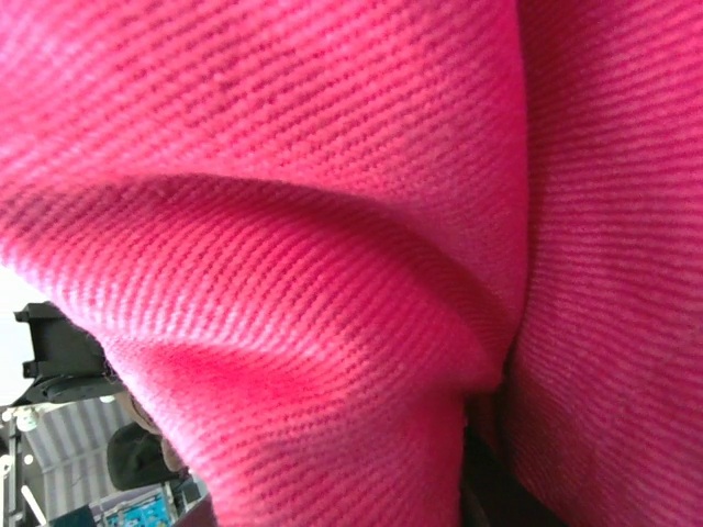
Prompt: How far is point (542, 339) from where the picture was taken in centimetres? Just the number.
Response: 6.7

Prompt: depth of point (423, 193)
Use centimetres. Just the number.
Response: 5.5

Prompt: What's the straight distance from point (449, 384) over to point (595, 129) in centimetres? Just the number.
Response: 4.0

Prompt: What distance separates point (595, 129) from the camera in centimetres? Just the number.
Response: 5.7

